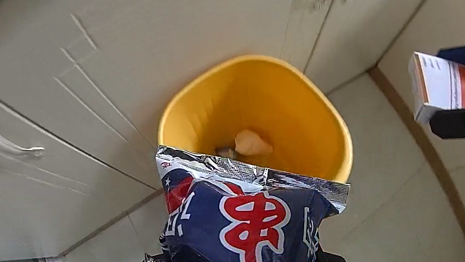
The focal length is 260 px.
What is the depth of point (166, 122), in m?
0.32
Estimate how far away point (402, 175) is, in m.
0.81
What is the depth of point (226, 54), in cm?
33.1
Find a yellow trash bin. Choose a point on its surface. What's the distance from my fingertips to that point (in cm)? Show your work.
Where the fingertips would meet: at (243, 234), depth ≈ 13.1 cm
Yellow trash bin: at (203, 101), depth ≈ 37.0 cm
Ahead = object depth − fingertip depth = 37.0 − 13.1 = 23.9 cm
Right of the fingertips ≈ -5.8 cm
Down from the fingertips ≈ -13.1 cm
Total distance = √(ahead² + right² + down²) = √(23.9² + (-5.8)² + (-13.1)²) = 27.9 cm
